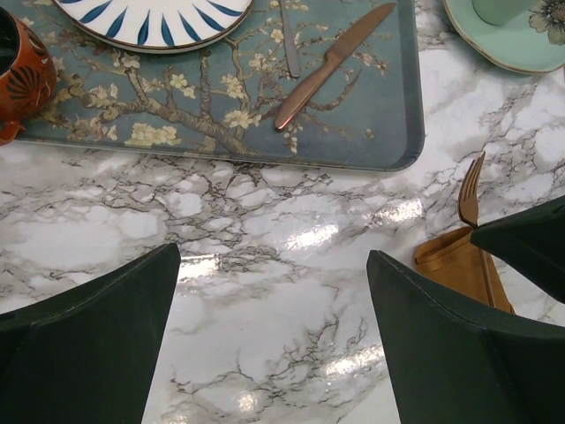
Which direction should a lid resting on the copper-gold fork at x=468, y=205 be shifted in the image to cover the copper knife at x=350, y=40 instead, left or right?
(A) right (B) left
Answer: (B) left
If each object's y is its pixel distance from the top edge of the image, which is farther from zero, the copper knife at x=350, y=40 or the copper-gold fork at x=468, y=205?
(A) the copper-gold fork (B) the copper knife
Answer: (A) the copper-gold fork
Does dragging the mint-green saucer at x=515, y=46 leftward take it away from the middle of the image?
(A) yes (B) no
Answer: (B) no
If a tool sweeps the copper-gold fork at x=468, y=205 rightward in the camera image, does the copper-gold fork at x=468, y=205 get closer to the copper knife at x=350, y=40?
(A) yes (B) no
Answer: (B) no
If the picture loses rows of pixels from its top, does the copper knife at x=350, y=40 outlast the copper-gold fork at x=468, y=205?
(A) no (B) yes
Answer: (A) no
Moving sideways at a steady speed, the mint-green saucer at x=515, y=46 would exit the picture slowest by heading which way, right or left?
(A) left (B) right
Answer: (A) left
